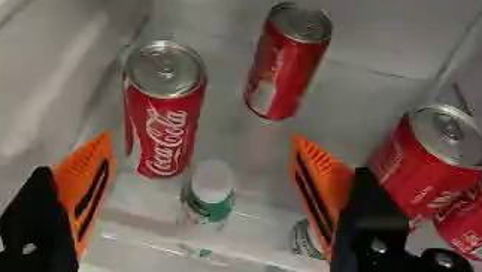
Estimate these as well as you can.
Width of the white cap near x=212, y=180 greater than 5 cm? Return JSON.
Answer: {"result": false}
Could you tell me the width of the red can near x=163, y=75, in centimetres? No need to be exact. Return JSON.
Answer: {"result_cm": 5}
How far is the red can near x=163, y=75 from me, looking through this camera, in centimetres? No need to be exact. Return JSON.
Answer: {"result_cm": 24}
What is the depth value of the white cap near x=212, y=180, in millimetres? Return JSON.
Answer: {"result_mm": 338}
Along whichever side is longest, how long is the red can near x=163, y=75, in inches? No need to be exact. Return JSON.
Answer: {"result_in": 4}
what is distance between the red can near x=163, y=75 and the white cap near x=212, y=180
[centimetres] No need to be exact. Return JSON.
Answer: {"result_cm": 14}
